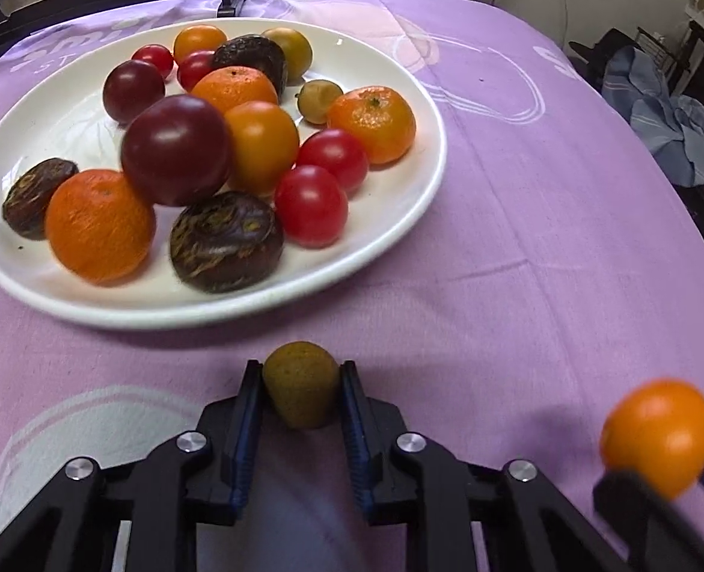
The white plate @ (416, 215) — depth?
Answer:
129 mm
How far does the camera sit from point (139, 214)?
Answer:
113 mm
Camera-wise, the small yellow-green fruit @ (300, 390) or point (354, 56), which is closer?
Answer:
the small yellow-green fruit @ (300, 390)
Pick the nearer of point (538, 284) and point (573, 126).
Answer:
point (538, 284)
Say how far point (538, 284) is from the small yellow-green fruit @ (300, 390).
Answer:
130 mm
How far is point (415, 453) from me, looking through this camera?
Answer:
77 mm
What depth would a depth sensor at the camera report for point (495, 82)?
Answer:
271 mm
